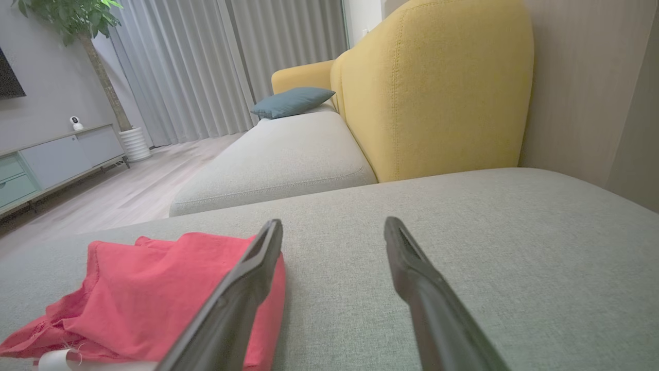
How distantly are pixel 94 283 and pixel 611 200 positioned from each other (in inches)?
23.48

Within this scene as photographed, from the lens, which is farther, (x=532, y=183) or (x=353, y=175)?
(x=353, y=175)

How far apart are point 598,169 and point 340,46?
11.552ft

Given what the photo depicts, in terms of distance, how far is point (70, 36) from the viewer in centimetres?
242.0

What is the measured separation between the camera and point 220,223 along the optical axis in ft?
1.302

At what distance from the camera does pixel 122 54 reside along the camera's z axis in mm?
3162

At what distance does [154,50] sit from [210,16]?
86.3 cm

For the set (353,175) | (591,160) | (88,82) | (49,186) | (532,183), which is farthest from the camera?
(88,82)

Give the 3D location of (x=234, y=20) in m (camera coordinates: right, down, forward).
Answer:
(-1.196, -2.319, 3.117)

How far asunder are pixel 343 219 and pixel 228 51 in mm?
3779

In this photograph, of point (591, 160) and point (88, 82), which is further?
point (88, 82)

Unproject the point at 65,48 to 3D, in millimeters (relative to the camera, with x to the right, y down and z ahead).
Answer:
(-2732, -1625, 2443)

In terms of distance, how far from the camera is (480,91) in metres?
0.483

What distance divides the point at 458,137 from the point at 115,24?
3.669 metres

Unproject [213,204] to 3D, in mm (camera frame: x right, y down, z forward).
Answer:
(-292, -3, 634)

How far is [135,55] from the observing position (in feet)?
10.464

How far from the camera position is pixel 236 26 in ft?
10.311

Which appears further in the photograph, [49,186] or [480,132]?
[49,186]

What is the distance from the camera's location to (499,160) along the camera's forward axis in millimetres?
555

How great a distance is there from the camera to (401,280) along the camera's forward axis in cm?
8.4

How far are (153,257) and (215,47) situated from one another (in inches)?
152.79

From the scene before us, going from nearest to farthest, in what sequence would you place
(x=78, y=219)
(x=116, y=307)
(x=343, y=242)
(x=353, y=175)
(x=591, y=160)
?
1. (x=116, y=307)
2. (x=343, y=242)
3. (x=591, y=160)
4. (x=353, y=175)
5. (x=78, y=219)

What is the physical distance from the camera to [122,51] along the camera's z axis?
123.91 inches
